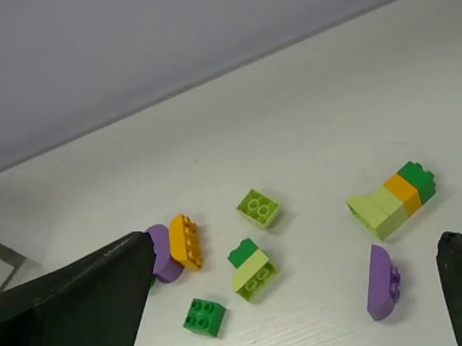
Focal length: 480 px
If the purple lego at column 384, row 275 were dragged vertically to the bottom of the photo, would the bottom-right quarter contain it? Yes
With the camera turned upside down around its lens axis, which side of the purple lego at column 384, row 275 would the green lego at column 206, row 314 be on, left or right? Right
